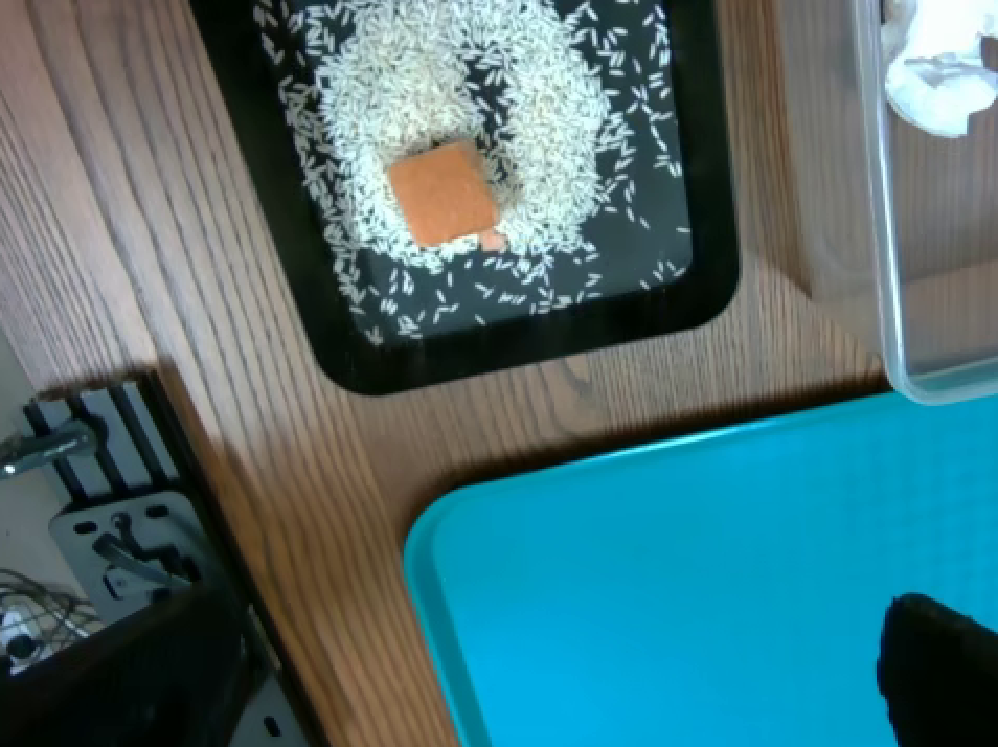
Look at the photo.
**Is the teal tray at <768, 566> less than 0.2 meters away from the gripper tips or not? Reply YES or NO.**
NO.

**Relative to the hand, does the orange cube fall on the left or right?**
left

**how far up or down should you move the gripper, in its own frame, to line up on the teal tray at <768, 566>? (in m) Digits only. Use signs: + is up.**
-0.202

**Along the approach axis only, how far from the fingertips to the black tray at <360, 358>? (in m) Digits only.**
0.223

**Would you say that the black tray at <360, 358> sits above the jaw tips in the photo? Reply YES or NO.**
YES.

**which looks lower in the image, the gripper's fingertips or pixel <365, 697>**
Pixel <365, 697>.

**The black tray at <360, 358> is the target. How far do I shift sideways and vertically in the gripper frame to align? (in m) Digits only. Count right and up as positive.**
[-0.095, -0.062]

